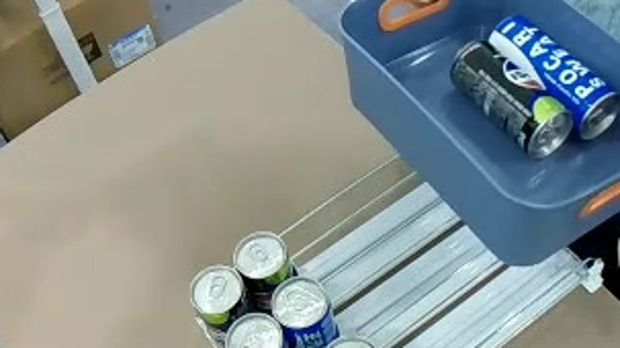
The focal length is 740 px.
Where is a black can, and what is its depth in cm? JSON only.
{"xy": [508, 93], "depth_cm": 61.3}
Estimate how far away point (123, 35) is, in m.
2.04
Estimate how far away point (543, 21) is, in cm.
66.5
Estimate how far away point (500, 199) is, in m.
0.54
